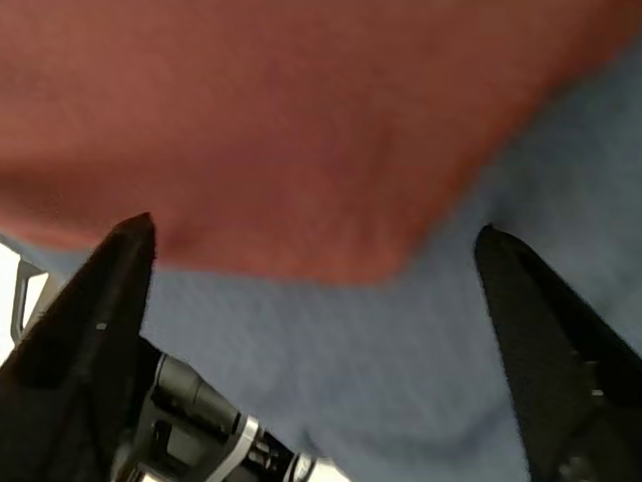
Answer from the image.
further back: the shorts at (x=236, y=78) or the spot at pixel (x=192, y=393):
spot at pixel (x=192, y=393)
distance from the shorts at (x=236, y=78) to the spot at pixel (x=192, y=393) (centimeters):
60.1
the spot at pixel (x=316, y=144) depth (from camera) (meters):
0.138
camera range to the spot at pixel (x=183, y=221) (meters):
0.160
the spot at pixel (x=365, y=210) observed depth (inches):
5.5
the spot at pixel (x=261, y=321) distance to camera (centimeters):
17.1
